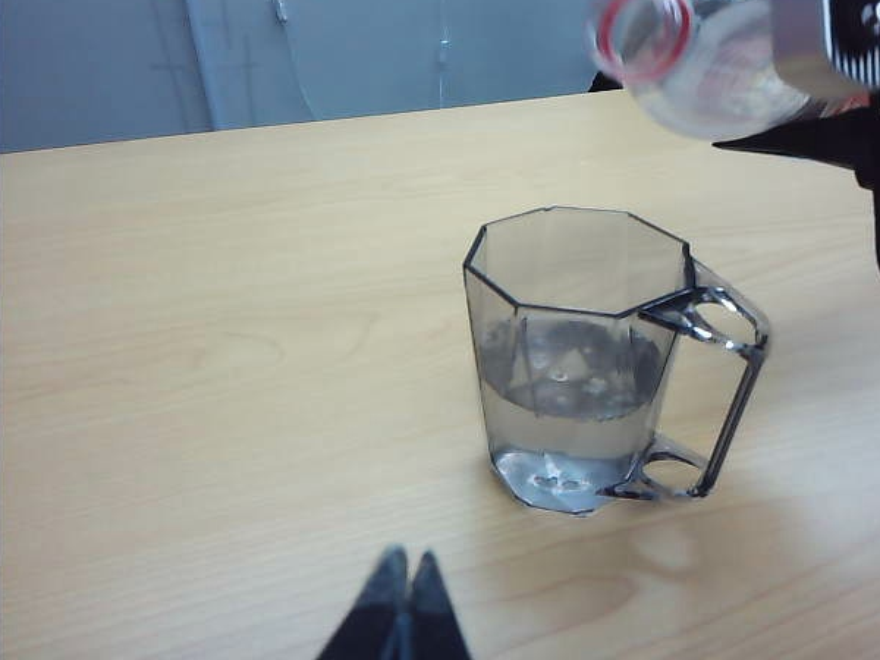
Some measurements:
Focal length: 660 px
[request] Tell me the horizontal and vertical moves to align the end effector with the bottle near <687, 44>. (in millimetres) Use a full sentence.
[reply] The move is 78 millimeters to the right and 49 millimeters up.
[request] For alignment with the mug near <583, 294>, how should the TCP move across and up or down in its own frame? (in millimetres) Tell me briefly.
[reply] You'd move 52 millimeters to the right and 49 millimeters down.
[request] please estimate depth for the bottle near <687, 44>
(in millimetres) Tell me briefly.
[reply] The camera is 222 millimeters from the bottle near <687, 44>.
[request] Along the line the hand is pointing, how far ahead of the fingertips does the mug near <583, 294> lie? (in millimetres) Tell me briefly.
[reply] 180 millimeters along the approach axis.
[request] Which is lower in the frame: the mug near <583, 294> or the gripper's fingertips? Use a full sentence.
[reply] In the frame, the gripper's fingertips appear lower than the mug near <583, 294>.
